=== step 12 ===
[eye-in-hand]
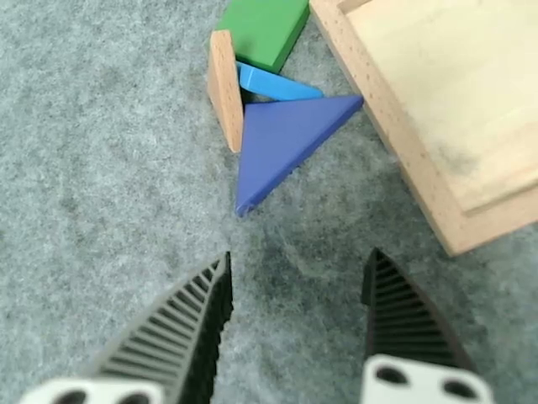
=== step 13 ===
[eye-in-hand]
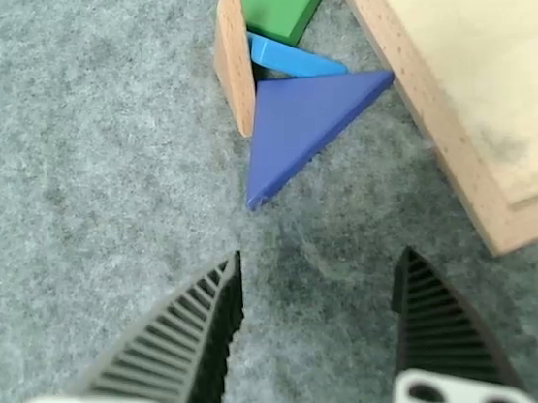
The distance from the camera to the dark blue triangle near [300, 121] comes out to 13.7cm.
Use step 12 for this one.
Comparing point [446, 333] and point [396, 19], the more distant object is point [396, 19].
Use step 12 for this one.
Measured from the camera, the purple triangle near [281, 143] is 13.8cm away.
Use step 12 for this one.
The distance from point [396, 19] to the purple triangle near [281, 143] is 6.3cm.
